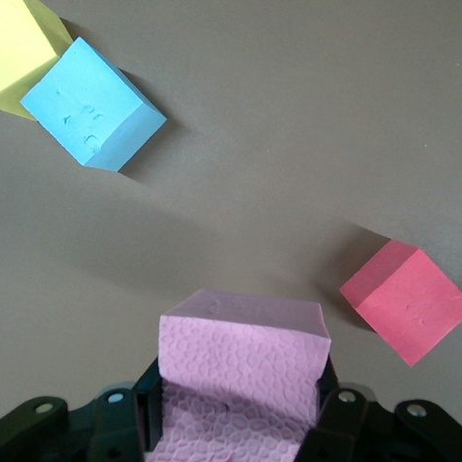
1. How much is the width of the pink block @ (400, 293)?
The pink block @ (400, 293): about 7.9cm.
2. What's the range from the camera to the yellow cube @ (11, 40)?
Roughly 24.4cm from the viewpoint.
3. Estimate the real-world distance between the pink block @ (400, 293) and the light blue block @ (88, 105).
~24.7cm
